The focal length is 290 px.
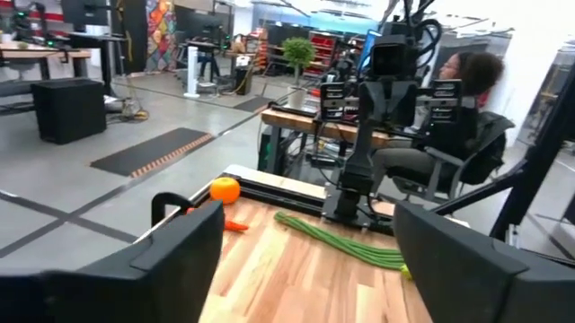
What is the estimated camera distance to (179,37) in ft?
18.76

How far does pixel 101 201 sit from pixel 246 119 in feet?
9.02

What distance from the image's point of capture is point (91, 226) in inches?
73.53

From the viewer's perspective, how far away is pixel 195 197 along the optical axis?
74.8 cm

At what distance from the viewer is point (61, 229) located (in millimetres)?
1804

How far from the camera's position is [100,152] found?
2874 millimetres

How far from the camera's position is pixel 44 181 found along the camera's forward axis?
2260 mm

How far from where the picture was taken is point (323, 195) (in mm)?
874

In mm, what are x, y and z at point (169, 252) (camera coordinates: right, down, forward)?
(-27, 20, 65)

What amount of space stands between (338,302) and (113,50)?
4.71 metres

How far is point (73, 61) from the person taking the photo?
3313mm

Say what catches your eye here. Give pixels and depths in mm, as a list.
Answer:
- table (296, 278): 566 mm

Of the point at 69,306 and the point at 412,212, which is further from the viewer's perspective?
the point at 412,212

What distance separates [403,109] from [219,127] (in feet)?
12.59

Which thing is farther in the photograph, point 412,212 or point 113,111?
point 113,111

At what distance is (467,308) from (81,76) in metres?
4.32

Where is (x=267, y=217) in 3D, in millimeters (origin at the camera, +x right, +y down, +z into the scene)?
(-56, 137, 746)

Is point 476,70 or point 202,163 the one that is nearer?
point 476,70
